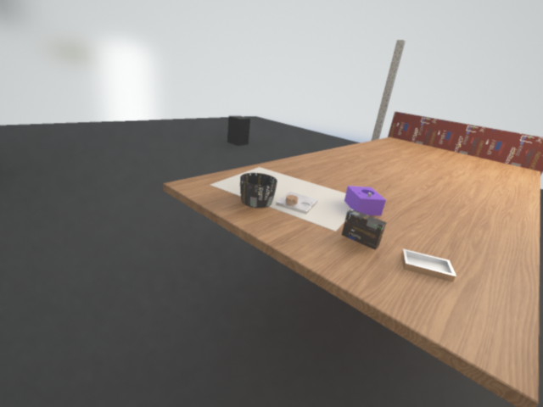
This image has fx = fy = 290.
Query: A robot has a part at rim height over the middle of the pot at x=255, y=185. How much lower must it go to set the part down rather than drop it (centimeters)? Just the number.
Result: 6.6
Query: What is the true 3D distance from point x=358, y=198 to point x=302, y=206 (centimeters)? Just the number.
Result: 17.1
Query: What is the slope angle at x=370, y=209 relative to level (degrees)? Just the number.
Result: 90
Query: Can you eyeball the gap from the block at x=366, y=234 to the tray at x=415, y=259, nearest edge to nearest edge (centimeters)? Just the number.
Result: 5.4
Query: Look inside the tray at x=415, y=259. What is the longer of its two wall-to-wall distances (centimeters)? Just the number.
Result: 9.2
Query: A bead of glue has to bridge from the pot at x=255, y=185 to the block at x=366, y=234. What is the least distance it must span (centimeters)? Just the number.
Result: 22.1
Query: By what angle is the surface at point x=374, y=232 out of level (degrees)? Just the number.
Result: 89
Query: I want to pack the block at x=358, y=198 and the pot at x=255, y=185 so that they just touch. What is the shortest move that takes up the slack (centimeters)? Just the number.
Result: 24.5
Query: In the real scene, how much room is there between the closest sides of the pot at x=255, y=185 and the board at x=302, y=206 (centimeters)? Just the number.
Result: 1.1
